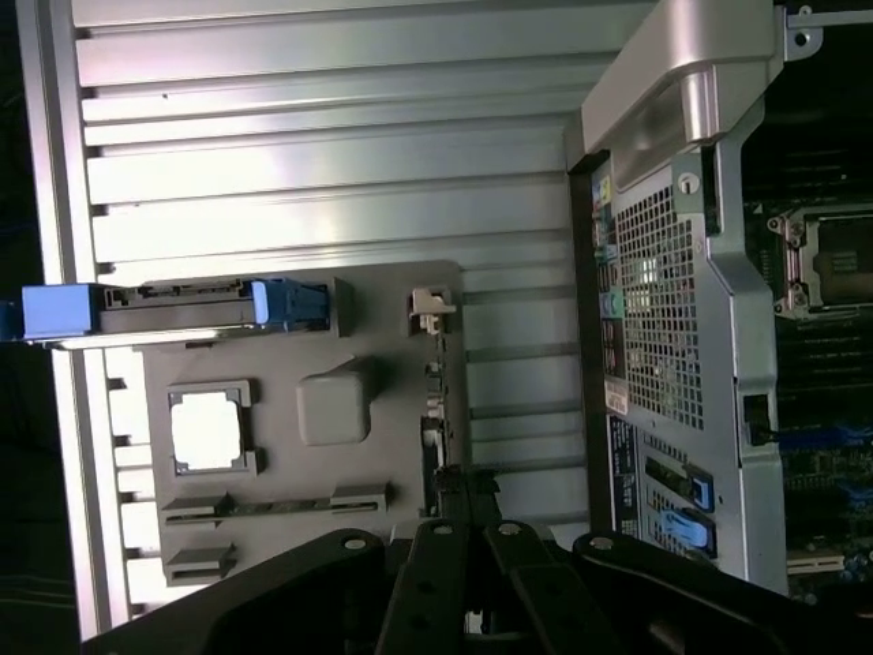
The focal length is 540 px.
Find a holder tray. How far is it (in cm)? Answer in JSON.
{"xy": [306, 295], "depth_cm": 27.2}
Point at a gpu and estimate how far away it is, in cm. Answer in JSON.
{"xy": [434, 404], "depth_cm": 29.6}
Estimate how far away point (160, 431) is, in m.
0.361
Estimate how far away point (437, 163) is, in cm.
36.6
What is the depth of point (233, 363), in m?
0.362
